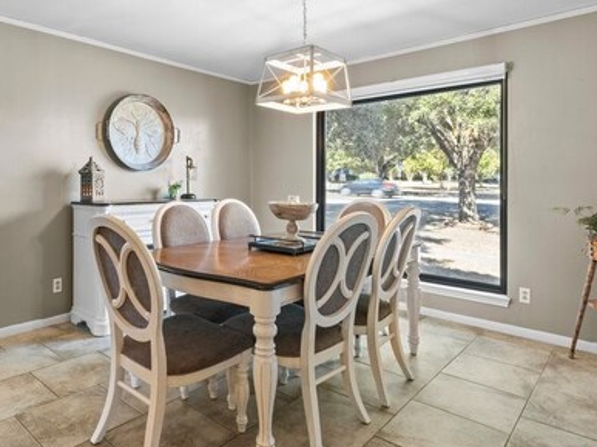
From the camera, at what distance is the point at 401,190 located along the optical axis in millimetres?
4293

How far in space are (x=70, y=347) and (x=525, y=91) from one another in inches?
152

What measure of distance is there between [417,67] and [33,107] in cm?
329

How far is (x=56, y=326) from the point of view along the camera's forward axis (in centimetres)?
329

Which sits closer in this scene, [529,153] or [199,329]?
[199,329]

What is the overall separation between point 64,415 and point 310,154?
11.0ft

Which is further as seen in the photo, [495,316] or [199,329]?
[495,316]

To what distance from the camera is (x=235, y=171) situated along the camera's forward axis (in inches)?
194

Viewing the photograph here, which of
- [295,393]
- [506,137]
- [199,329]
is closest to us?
[199,329]

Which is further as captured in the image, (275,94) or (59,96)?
(59,96)

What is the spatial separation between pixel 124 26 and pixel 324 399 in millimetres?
2979

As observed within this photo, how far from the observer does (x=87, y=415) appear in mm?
2114

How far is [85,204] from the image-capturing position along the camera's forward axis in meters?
3.21

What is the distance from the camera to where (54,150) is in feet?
10.5

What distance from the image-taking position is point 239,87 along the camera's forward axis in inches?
194

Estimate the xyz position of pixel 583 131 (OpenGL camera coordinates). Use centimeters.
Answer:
(194, 66, -330)

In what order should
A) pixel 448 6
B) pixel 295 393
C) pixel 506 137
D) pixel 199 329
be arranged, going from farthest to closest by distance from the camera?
pixel 506 137 → pixel 448 6 → pixel 295 393 → pixel 199 329

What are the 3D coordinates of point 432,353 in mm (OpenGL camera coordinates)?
(870, -865, -3216)

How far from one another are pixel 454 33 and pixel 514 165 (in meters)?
1.16

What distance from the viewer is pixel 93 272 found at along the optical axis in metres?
3.15

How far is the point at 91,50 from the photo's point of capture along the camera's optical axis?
11.1 feet

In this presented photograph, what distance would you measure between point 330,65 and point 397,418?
1.93 meters

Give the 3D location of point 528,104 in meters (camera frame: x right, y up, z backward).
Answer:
(1.69, 0.92, -3.48)
